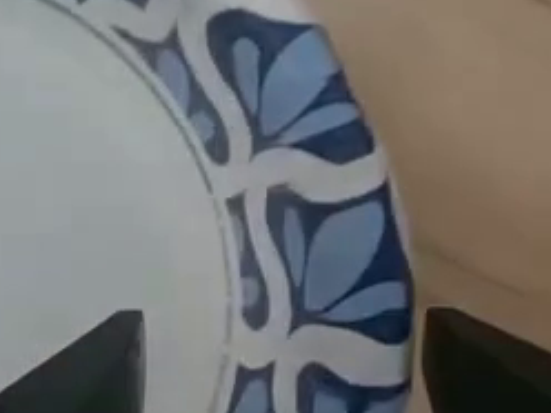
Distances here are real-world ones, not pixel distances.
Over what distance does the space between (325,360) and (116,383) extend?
0.04 m

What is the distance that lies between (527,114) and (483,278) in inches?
1.26

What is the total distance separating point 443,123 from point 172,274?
5.9 cm

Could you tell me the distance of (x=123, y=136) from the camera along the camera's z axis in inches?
5.35

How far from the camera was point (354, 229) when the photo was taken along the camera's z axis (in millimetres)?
110

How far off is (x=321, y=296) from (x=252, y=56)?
1.55 inches

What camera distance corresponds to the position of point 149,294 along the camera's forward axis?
14.1cm

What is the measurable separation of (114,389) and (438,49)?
8.9 cm

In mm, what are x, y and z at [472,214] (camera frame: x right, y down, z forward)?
(37, 1, 140)

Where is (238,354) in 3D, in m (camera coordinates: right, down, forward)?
(-0.007, 0.028, 0.135)

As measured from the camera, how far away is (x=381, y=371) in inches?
4.28

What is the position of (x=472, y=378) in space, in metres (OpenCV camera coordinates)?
(0.024, 0.021, 0.092)

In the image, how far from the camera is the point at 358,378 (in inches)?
4.34

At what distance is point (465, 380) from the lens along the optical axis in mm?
93

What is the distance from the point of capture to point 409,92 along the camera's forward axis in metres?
0.14

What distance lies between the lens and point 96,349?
3.45 inches

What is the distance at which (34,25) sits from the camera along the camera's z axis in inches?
5.23
